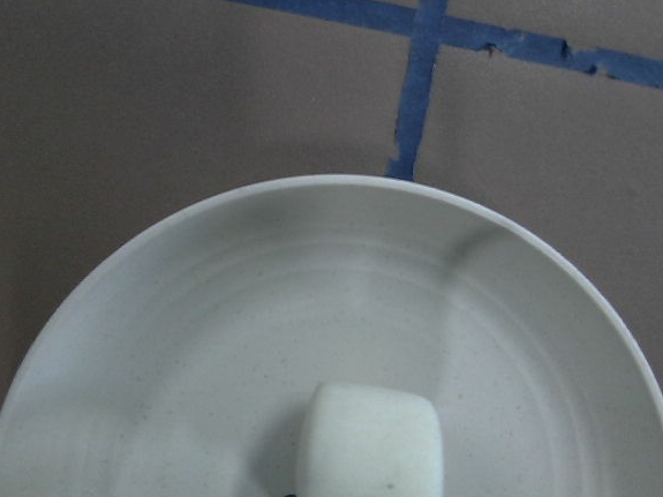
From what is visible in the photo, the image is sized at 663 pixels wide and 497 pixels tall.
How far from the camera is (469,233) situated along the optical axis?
0.163m

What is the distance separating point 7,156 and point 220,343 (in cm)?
9.4

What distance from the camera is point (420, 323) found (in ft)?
0.577

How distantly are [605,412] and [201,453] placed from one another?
0.418 feet

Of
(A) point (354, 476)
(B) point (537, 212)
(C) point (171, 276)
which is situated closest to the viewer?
(A) point (354, 476)

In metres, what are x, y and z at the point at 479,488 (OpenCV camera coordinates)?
(0.048, 0.077, 0.175)

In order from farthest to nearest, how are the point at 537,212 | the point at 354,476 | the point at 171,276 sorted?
1. the point at 537,212
2. the point at 171,276
3. the point at 354,476

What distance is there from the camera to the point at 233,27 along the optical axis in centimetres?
17.8

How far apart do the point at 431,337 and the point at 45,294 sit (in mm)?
127

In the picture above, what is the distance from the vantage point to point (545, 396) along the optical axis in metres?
0.174

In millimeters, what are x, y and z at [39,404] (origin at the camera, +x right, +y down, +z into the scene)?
(-85, 45, 154)

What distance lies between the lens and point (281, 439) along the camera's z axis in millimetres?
173

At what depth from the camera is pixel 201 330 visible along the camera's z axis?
17.1 centimetres

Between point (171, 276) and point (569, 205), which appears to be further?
point (569, 205)

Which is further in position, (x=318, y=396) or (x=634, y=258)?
(x=634, y=258)

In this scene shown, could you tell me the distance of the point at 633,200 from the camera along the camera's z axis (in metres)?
0.184

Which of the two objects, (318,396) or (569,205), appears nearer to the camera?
(318,396)

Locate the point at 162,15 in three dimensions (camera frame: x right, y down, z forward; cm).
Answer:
(-5.7, -7.8, 17.7)

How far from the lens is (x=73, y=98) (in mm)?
175

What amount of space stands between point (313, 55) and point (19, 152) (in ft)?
0.336

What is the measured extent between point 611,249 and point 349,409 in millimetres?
108

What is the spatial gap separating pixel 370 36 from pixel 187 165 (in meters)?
0.075

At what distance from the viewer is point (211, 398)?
173 millimetres
